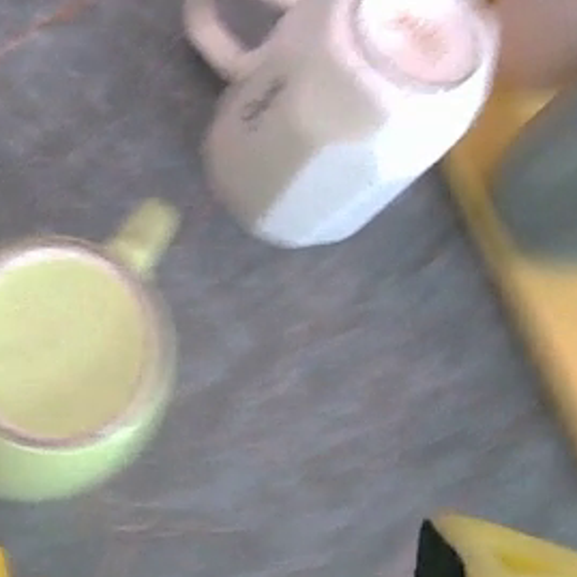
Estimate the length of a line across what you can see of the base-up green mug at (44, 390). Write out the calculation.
Actual size ≈ 7.3 cm
Endpoints: (43, 499), (47, 237)
Apparent size = √((47 - 43)² + (499 - 237)²) = 262 px
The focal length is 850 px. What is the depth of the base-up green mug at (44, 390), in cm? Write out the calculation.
Distance from the camera = focal length · actual size / apparent size = 850 · 7.3 / 262 = 23.7 cm
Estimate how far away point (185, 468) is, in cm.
32.5
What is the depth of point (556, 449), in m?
0.369
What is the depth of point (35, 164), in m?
0.343
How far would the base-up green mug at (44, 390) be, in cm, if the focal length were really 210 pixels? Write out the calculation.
Distance from the camera = focal length · actual size / apparent size = 210 · 7.3 / 262 = 5.9 cm
